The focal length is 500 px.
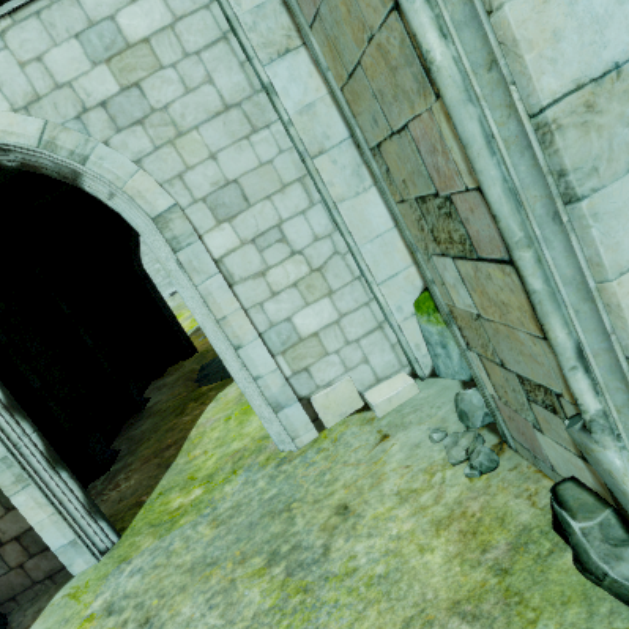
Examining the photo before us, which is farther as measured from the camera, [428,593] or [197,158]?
[197,158]

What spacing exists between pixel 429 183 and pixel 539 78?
1040 millimetres

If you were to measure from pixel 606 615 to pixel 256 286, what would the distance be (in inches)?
179

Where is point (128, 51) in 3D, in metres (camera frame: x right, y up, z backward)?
(-1.93, 2.73, -5.45)

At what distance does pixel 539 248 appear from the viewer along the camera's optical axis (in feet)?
6.87

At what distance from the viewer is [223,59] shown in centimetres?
558

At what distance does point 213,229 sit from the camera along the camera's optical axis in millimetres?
5833

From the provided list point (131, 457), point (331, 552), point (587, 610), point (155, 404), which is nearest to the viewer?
point (587, 610)

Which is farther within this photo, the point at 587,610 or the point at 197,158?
the point at 197,158

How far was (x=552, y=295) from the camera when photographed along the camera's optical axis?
83.1 inches

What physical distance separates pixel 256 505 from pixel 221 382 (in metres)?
6.24

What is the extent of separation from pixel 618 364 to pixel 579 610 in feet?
4.73

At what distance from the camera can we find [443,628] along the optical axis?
290 cm

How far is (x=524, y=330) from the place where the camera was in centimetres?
265

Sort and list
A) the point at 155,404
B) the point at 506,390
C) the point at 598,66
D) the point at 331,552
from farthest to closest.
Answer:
1. the point at 155,404
2. the point at 331,552
3. the point at 506,390
4. the point at 598,66

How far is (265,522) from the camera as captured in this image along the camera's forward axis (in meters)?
5.10

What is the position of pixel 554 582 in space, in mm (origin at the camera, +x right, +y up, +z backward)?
(1385, -1550, -2807)

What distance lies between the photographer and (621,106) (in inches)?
72.6

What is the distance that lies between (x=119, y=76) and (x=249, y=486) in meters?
4.82

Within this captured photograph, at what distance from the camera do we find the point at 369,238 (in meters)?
5.75

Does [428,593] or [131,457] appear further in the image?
[131,457]

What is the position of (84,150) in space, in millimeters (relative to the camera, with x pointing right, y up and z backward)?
(-2417, 1712, -5463)

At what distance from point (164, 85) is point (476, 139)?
15.0 feet
